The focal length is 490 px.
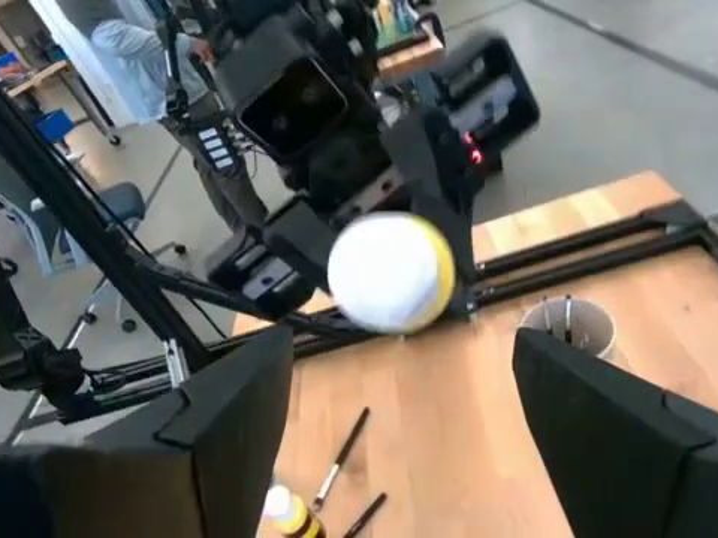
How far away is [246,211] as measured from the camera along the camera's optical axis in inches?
94.77

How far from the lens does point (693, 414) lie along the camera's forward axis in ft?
0.217

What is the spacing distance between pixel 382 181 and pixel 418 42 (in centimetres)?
174.3

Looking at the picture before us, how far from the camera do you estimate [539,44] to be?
142.61 inches

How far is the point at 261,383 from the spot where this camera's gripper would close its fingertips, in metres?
0.038

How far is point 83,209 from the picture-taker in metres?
0.579

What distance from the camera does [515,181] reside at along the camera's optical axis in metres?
2.383

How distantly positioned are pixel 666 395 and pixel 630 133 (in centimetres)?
271.0

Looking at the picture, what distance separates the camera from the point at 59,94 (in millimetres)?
5156

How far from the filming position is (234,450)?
0.072m

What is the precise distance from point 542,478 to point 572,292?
26.6 centimetres

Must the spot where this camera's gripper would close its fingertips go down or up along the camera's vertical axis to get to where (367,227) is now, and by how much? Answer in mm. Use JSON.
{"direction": "up", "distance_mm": 28}

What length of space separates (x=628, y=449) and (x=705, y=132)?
267.7 centimetres

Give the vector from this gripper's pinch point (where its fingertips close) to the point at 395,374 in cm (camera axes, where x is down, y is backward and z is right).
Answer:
(12.3, -54.3, 3.8)

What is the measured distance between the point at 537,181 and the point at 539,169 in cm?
10.7

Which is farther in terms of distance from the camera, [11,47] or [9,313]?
[11,47]

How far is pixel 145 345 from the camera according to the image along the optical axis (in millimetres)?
2389

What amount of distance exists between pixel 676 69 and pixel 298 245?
322.6 centimetres

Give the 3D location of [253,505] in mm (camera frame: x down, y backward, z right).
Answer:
(40, -83, -18)

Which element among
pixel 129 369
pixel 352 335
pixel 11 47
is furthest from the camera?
pixel 11 47

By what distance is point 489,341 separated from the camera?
0.638 m

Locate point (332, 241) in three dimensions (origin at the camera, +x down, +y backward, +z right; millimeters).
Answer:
(-13, -224, -12)

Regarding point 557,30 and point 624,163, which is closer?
point 624,163

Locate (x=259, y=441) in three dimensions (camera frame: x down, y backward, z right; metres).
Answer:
(0.030, -0.084, -0.017)

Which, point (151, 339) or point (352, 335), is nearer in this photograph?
point (352, 335)

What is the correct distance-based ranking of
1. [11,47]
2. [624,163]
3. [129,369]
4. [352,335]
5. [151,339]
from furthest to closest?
[11,47] → [151,339] → [624,163] → [129,369] → [352,335]

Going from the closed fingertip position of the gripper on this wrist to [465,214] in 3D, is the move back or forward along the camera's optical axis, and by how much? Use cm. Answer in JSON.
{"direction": "forward", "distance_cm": 11.5}
